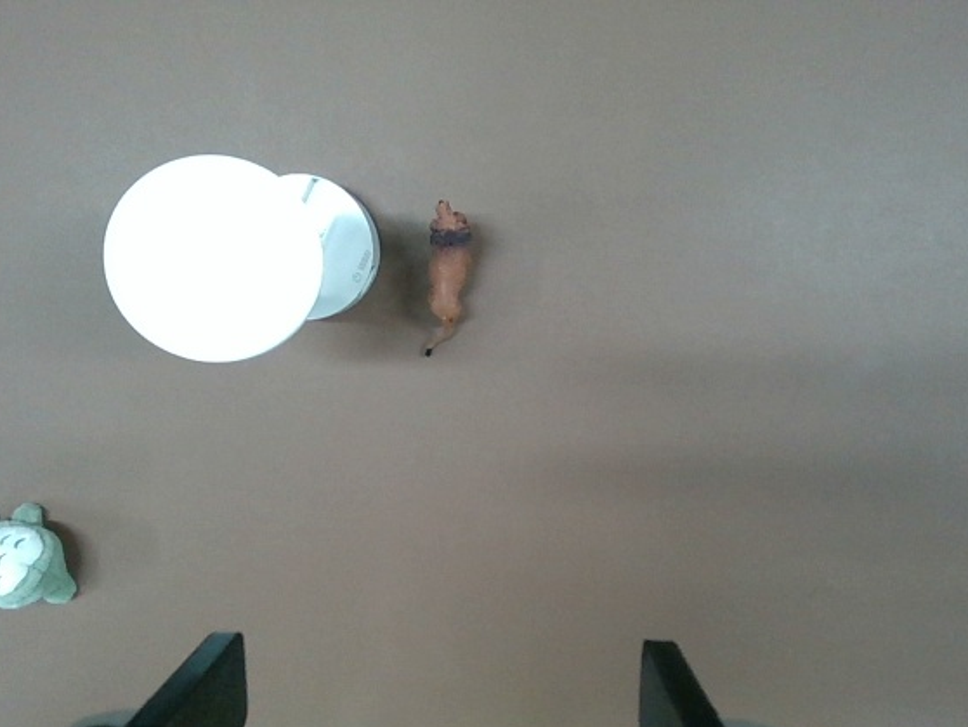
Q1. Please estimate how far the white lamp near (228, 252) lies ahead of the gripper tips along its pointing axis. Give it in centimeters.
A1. Roughly 21.9 centimeters

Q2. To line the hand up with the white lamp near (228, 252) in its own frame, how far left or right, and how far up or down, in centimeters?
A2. 13.3 centimeters to the left; 13.8 centimeters up

